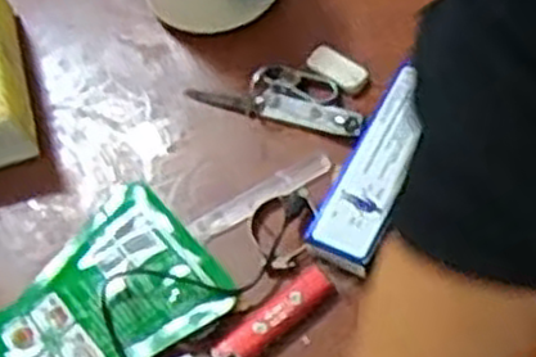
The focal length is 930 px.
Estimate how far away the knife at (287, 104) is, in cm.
61.7
